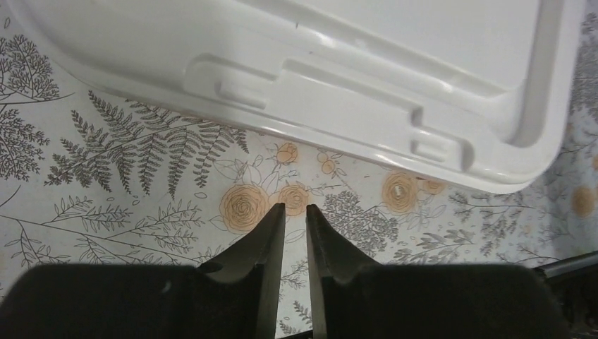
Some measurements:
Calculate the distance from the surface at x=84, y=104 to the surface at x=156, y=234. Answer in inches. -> About 4.2 inches
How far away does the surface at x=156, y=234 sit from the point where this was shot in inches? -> About 8.9 inches
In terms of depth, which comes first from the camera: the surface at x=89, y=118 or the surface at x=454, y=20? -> The surface at x=454, y=20
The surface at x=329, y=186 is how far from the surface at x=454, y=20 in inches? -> About 6.6 inches
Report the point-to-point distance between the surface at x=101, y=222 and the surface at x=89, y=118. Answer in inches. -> About 2.9 inches
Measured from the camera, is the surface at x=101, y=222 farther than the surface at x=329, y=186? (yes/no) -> No
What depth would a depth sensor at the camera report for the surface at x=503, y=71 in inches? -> About 5.0 inches
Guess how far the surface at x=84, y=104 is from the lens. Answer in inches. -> About 8.4 inches
